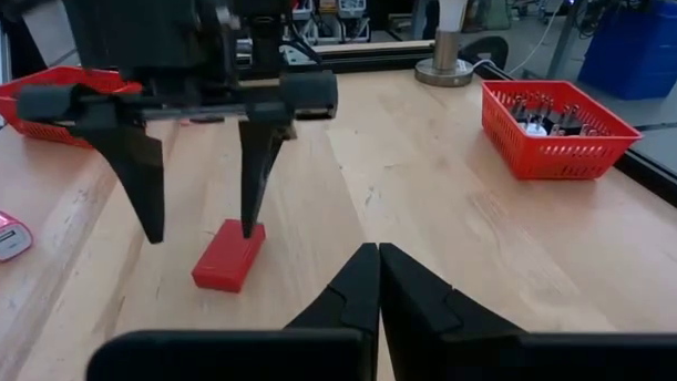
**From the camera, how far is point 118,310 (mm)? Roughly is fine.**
251 millimeters

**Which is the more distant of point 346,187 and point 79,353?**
point 346,187

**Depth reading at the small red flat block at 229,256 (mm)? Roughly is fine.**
274 millimeters

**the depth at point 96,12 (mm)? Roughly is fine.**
152 millimeters

